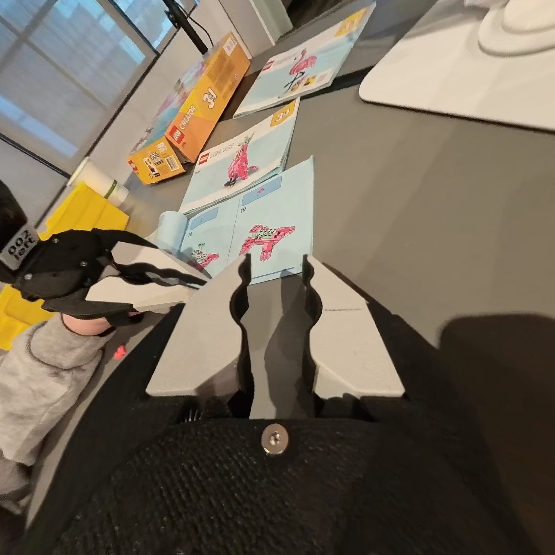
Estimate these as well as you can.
Distance from camera: which is greater, the orange Lego box at (x=207, y=102) or the spot at pixel (x=205, y=377)?

the orange Lego box at (x=207, y=102)

Distance from camera: which is greater, the booklet at (x=270, y=210) or the yellow bin at (x=87, y=210)?

the yellow bin

Distance from camera: which is greater, the spot at pixel (x=507, y=368) or the spot at pixel (x=171, y=242)?

the spot at pixel (x=171, y=242)

Distance from camera: which is greater, the spot at pixel (x=255, y=398) or the spot at pixel (x=363, y=343)?

the spot at pixel (x=255, y=398)

Camera distance of the spot at pixel (x=441, y=354), in centimeters?

10.8 cm

Between the spot at pixel (x=205, y=377) and the yellow bin at (x=87, y=210), how far is it, in centimeters?

54.6 cm

What's the spatial distance between the booklet at (x=270, y=210) and the orange Lego box at (x=207, y=102), in centimeters?

33.3 cm

